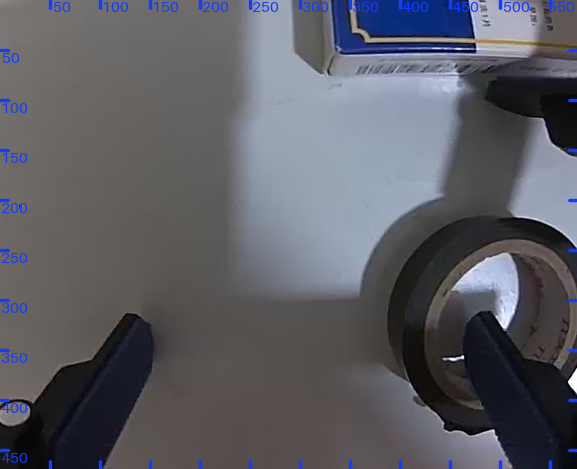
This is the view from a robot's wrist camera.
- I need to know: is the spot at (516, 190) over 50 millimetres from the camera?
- yes
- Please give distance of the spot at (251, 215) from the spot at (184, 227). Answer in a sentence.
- I'd say 18 millimetres.
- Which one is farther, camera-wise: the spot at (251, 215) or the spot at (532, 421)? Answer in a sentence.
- I think the spot at (251, 215).
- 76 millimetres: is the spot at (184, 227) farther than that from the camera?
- yes
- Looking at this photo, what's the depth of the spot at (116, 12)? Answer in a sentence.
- It's about 113 millimetres away.
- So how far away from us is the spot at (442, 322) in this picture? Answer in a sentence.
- I'd say 120 millimetres.
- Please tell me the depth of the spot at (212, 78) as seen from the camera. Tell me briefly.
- 115 millimetres from the camera.
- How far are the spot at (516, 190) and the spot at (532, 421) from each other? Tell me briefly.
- Estimated: 66 millimetres.
